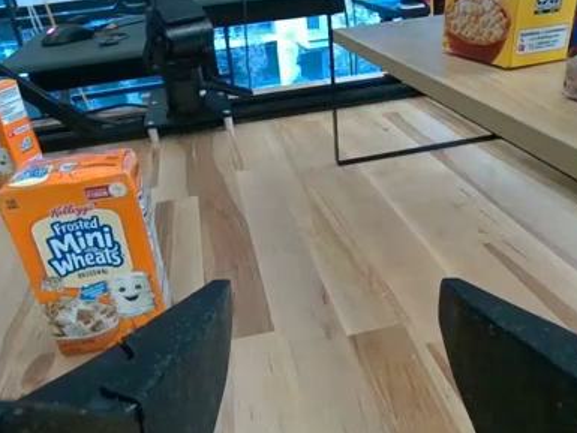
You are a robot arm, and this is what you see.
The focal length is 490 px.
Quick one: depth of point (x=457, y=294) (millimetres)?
It's roughly 94 millimetres from the lens.

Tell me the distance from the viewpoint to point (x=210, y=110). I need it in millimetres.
Close to 712 millimetres.

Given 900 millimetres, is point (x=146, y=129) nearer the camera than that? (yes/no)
yes

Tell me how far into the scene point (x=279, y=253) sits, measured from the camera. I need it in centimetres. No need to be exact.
I'd estimate 41 centimetres.

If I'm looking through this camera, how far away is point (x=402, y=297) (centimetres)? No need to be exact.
That's 34 centimetres.

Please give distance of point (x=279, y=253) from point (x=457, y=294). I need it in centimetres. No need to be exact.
Just about 32 centimetres.

